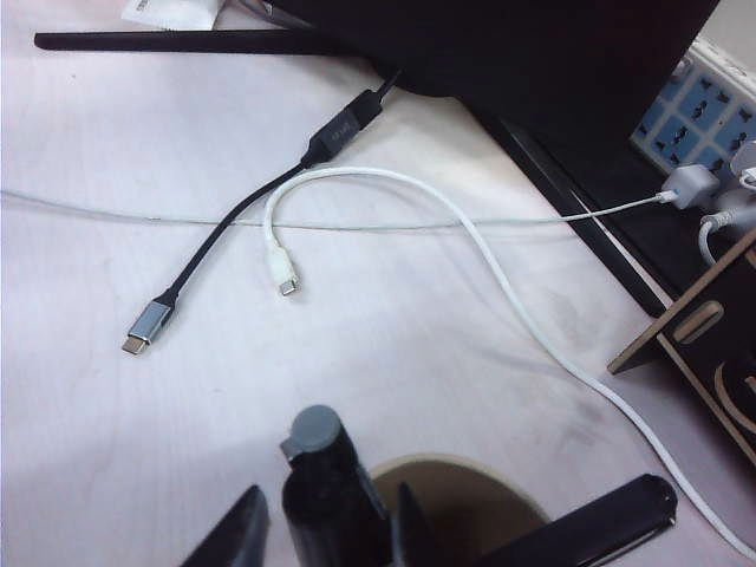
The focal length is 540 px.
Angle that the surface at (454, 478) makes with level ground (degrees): 75
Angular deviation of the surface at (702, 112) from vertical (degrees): 2
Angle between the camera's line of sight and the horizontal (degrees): 48
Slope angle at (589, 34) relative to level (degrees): 86
